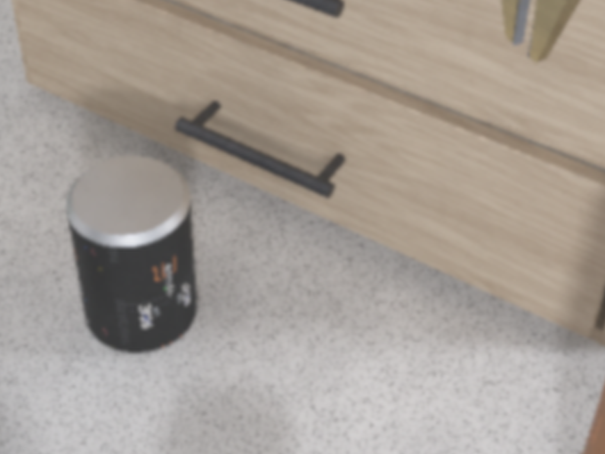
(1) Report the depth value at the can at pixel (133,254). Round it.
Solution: Roughly 65 cm.
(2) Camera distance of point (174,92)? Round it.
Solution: Roughly 79 cm.
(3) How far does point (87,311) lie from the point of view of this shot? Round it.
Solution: Roughly 71 cm.
